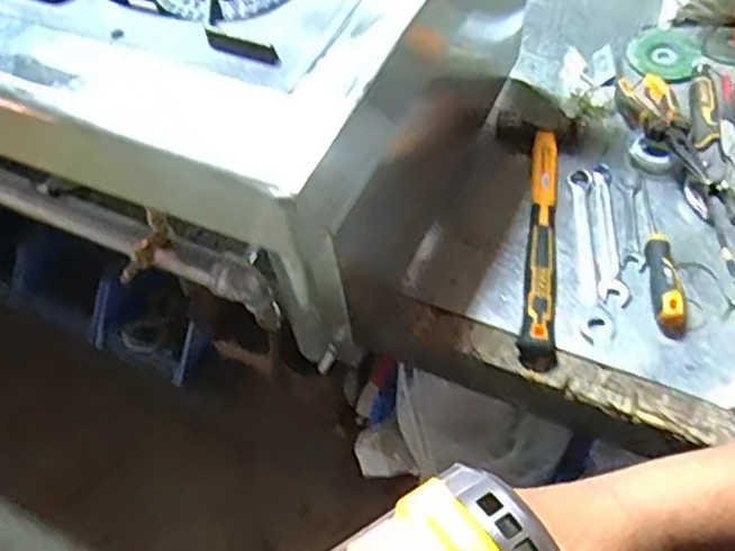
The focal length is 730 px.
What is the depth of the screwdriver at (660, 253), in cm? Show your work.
Edges: (644, 185), (672, 339)
Real size across the line of sight ≈ 15.4 cm
Size in the image = sqrt((672 - 644)^2 + (339 - 185)^2) = 157 px
Distance from the camera = focal length * real size / size in the image = 730 * 15.4 / 157 = 71.6 cm
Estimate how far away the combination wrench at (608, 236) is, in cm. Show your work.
Edges: (594, 170), (619, 307)
Real size across the line of sight ≈ 14.4 cm
Size in the image = sqrt((619 - 594)^2 + (307 - 170)^2) = 139 px
Distance from the camera = focal length * real size / size in the image = 730 * 14.4 / 139 = 75.6 cm
